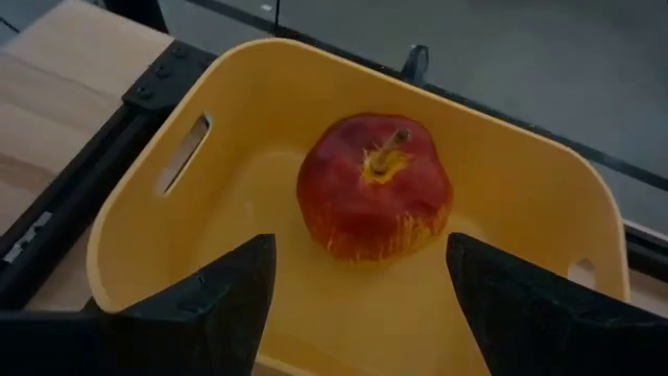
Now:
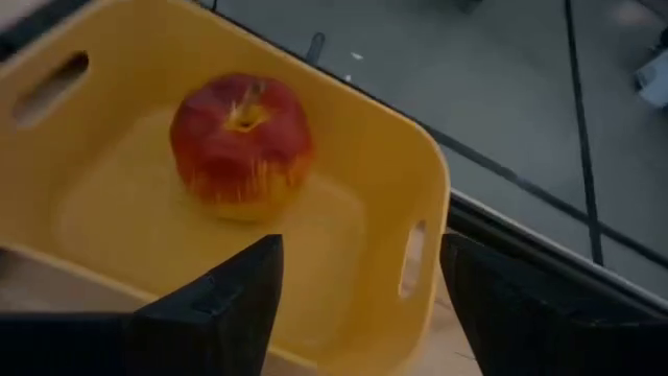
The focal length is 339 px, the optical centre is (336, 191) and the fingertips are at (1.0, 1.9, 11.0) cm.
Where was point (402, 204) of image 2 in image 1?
[548, 236]
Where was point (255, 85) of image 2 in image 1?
[399, 135]
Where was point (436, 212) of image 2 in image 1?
[611, 252]
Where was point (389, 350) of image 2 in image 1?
out of view
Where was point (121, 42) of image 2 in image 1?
[236, 94]
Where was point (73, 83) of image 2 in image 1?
[198, 143]
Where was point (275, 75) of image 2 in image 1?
[399, 109]
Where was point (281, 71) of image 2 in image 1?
[405, 102]
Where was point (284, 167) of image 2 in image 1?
[430, 219]
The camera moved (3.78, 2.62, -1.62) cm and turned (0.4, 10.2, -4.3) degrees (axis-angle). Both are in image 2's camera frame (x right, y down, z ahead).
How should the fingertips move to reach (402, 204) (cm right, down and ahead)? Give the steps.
Same point in image 1: (548, 236)
Lens distortion: small
Corrected for the turn = (548, 236) rotated by (-0.4, -10.2, 4.3) degrees = (468, 247)
Parallax in x = 468 − 402 = 66 px
Pixels from centre = 468 − 336 = 132 px
Depth = (focal length × move right − pixels from centre × move ahead) ÷ parallax = (339 × 3.78 − 132 × (-1.62)) ÷ 66 = (1281.42 − (-213.84)) ÷ 66 = 1495.26 ÷ 66 = 22.7 cm
Right of the camera = (x − centre x) × depth ÷ focal length = (402 − 336) × 22.7 ÷ 339 = 4.4 cm
Down from the camera = (y − centre y) × depth ÷ focal length = (204 − 191) × 22.7 ÷ 339 = 0.9 cm
From the fingertips = (right, down, depth) − fingertips = (4.4, 0.9, 22.7) − (1.0, 1.9, 11.0) = (3.4, -1.0, 11.7) cm
Between the fingers? no
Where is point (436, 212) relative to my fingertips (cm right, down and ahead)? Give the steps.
Same point in image 1: (611, 252)
Lens distortion: small
Corrected for the turn = (611, 252) rotated by (-0.4, -10.2, 4.3) degrees = (518, 264)
Parallax in x = 518 − 436 = 82 px
Pixels from centre = 518 − 336 = 182 px
Depth = (focal length × move right − pixels from centre × move ahead) ÷ parallax = (339 × 3.78 − 182 × (-1.62)) ÷ 82 = (1281.42 − (-294.84)) ÷ 82 = 1576.26 ÷ 82 = 19.2 cm
Right of the camera = (x − centre x) × depth ÷ focal length = (436 − 336) × 19.2 ÷ 339 = 5.7 cm
Down from the camera = (y − centre y) × depth ÷ focal length = (212 − 191) × 19.2 ÷ 339 = 1.2 cm
From the fingertips = (right, down, depth) − fingertips = (5.7, 1.2, 19.2) − (1.0, 1.9, 11.0) = (4.7, -0.7, 8.2) cm
Between the fingers? no
